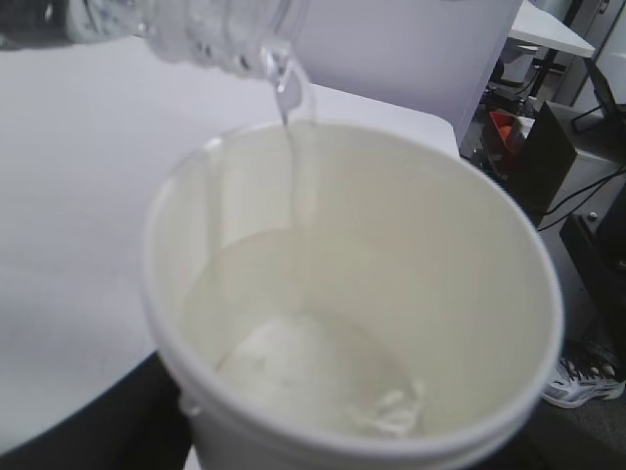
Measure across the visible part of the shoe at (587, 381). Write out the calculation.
Physical span ≈ 14.6 cm
Edge pixels: (575, 407), (599, 356)
Span in the image = √((599 - 575)² + (407 - 356)²) = 56 px
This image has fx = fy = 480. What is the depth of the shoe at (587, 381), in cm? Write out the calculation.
Depth = focal length · physical span / span in the image = 480 · 14.6 / 56 = 125.1 cm
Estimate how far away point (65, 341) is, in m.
0.248
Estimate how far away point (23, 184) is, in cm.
34.6
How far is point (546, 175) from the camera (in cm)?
118.7
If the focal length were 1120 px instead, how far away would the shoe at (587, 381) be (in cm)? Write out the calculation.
Depth = focal length · physical span / span in the image = 1120 · 14.6 / 56 = 292.0 cm
